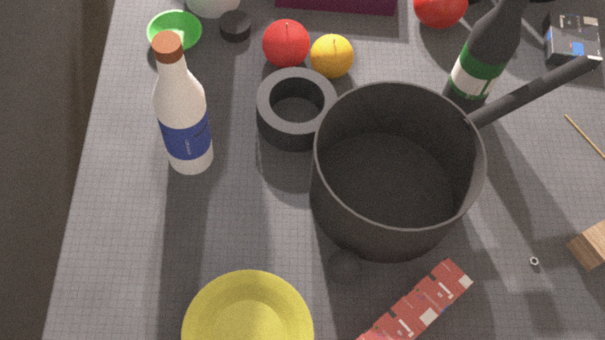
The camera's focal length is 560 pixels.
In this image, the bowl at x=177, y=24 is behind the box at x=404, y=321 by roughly 0.237 m.
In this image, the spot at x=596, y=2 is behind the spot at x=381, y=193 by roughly 0.199 m.
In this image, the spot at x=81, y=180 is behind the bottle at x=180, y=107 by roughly 0.115 m.
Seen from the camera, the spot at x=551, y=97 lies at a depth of 0.849 m.
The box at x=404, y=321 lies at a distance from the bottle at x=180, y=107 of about 0.342 m.
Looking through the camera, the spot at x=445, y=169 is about 0.769 m away.
